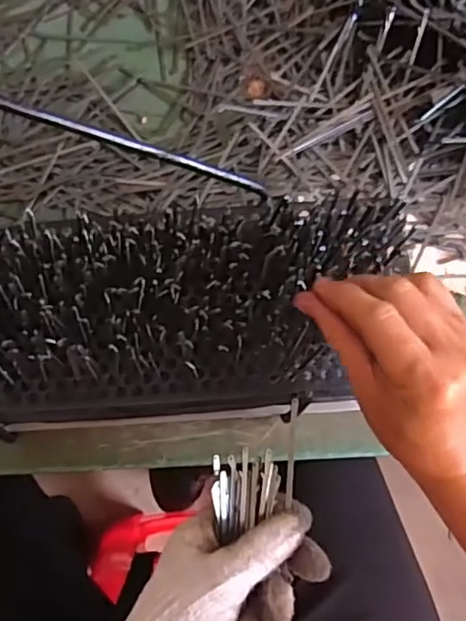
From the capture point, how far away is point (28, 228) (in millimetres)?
387

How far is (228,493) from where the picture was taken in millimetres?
357

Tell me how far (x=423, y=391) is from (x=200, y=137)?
1.207 ft

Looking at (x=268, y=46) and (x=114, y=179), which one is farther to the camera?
(x=268, y=46)

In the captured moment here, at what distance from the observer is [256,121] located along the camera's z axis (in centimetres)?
55.0

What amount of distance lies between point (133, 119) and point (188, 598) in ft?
1.408

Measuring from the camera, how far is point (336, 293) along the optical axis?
0.304 metres

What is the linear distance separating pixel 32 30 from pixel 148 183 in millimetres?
225

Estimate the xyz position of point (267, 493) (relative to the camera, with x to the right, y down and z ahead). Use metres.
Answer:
(0.021, 0.114, 0.362)

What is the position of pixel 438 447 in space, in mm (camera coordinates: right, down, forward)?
(104, 70, 303)

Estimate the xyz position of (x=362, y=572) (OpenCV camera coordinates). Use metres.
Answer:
(0.101, 0.206, 0.461)

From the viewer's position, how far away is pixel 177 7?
0.608m

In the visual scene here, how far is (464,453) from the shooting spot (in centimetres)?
31.1

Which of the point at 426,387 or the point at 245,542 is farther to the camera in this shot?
the point at 245,542

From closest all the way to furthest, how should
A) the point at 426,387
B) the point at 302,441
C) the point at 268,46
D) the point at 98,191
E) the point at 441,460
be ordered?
the point at 426,387 → the point at 441,460 → the point at 302,441 → the point at 98,191 → the point at 268,46

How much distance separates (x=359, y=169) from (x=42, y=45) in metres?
0.345

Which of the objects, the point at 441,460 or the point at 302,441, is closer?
the point at 441,460

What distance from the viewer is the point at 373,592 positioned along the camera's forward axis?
457mm

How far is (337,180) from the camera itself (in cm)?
54.2

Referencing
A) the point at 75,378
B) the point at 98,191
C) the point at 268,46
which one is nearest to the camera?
the point at 75,378

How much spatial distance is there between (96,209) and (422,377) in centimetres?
34.8

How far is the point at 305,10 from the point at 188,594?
53.9 centimetres

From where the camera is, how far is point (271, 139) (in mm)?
544
